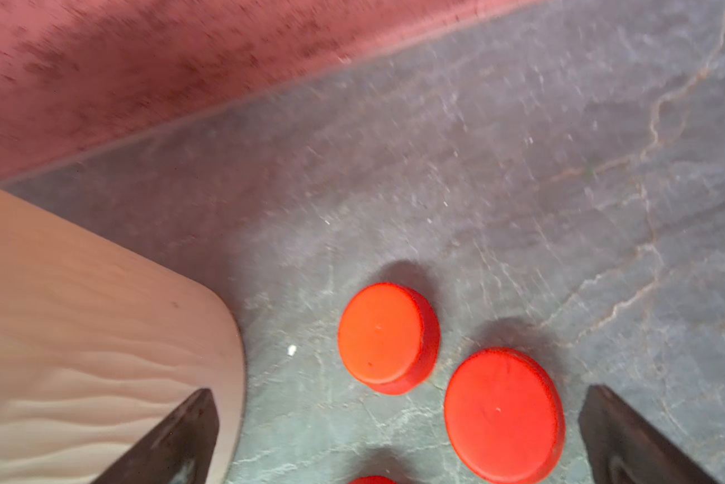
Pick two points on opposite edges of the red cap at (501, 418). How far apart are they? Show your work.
Actual span ≈ 6.6 cm
Opposite edges: (447, 432), (561, 404)
Apparent span = √((561 − 447)² + (432 − 404)²) = 117 px
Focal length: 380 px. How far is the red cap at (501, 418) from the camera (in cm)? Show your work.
Depth = focal length × actual span ÷ apparent span = 380 × 6.6 ÷ 117 = 21.4 cm
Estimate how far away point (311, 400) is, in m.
0.285
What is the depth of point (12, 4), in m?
0.378
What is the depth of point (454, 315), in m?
0.276
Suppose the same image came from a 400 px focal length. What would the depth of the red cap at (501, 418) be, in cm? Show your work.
Depth = focal length × actual span ÷ apparent span = 400 × 6.6 ÷ 117 = 22.6 cm
